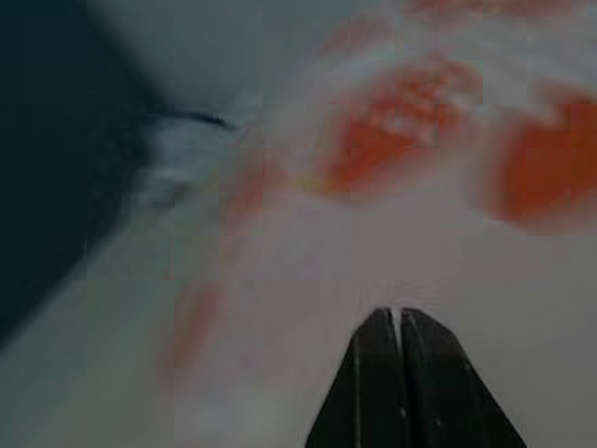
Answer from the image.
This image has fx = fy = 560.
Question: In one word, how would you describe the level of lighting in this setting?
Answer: Dim

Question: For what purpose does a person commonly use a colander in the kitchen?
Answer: A colander is commonly used to drain water from foods such as pasta or washed vegetables.

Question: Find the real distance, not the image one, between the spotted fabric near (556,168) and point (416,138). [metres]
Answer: 0.050

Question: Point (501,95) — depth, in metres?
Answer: 0.166

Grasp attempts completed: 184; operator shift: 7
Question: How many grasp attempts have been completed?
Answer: A total of 184 grasp attempts have been completed.

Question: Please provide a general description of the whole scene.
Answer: The photo is dim and blurred, and a large pale area with orange-red patches fills much of the view. A dark region occupies the left side, and the dark, tapered tip of a gripper is visible at the bottom. The blur makes it difficult to identify the pale material with certainty.

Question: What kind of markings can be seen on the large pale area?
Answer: It bears irregular orange-red patches.

